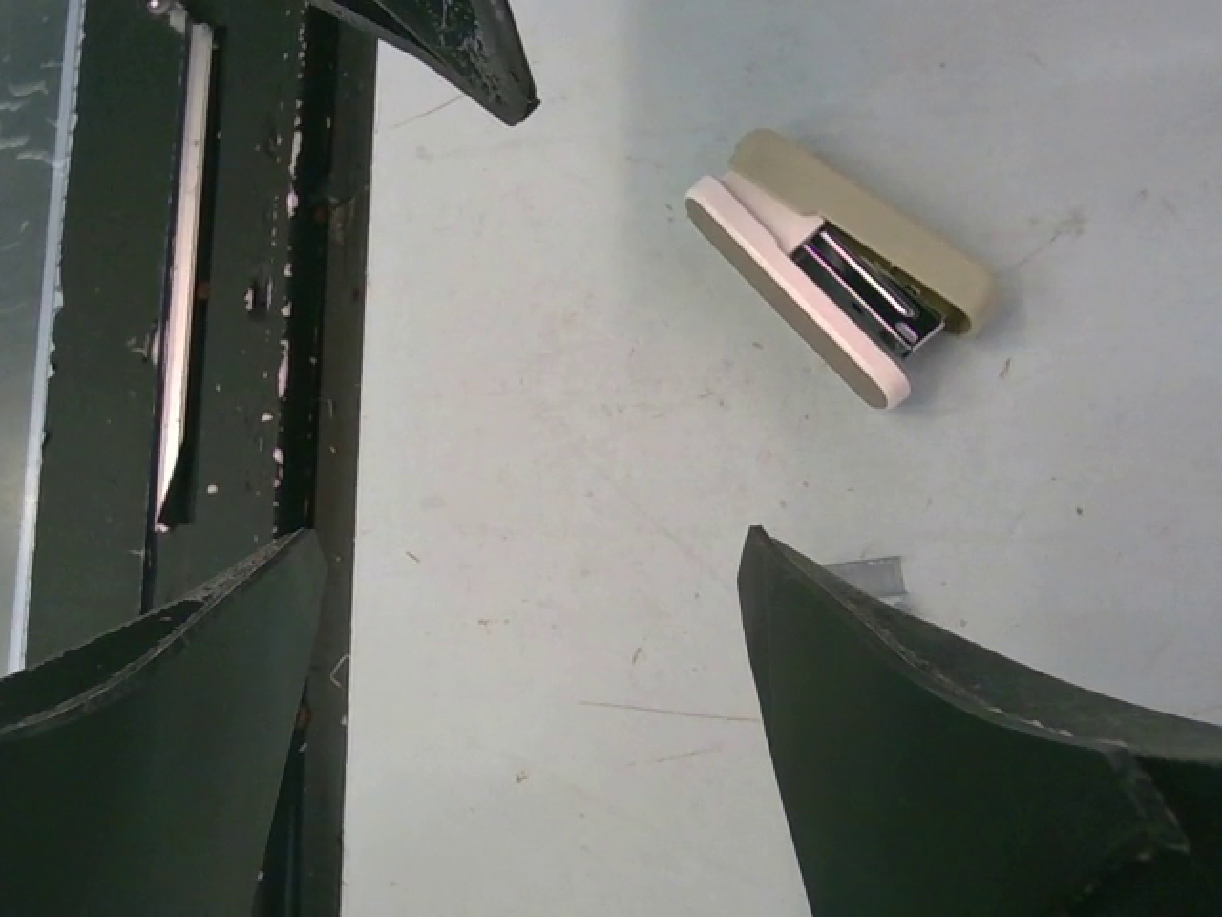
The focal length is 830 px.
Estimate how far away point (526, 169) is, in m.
0.336
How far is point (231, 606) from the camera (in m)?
0.106
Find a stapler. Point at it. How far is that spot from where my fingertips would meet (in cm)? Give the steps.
Where the fingertips would meet: at (527, 552), depth ≈ 14.9 cm
Stapler: at (858, 276), depth ≈ 27.9 cm
Forward = object depth − fingertip depth = 27.9 − 14.9 = 13.0 cm
Right of the fingertips ≈ 11.1 cm
Down from the fingertips ≈ -7.9 cm
Distance = √(forward² + right² + down²) = √(13.0² + 11.1² + (-7.9)²) = 18.8 cm
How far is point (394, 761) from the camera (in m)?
0.319
